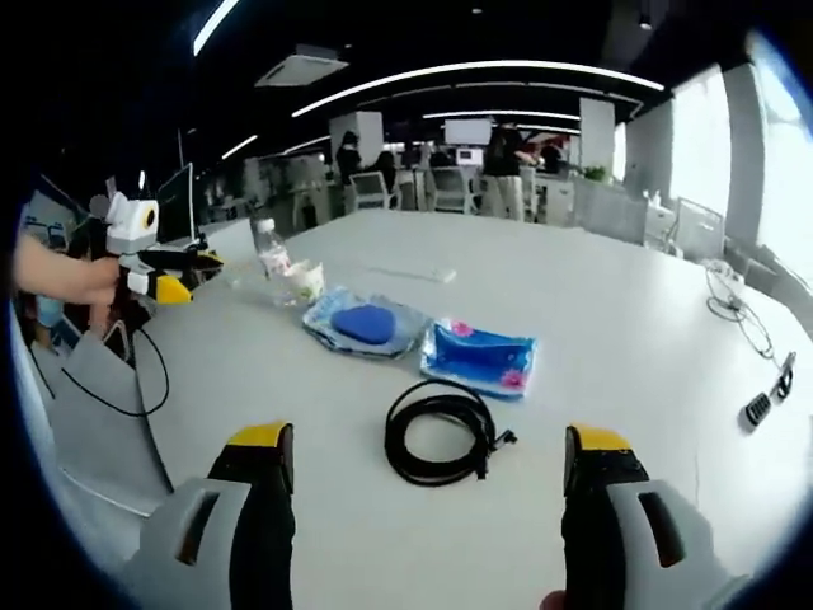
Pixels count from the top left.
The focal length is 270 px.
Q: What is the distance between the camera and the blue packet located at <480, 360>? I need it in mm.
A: 321mm
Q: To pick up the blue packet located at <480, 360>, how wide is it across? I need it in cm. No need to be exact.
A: 14cm
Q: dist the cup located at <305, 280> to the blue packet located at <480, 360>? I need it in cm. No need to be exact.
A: 31cm
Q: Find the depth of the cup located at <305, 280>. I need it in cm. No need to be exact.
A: 43cm
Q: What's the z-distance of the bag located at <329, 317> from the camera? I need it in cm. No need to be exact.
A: 43cm
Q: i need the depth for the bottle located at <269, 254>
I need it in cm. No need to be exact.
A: 42cm
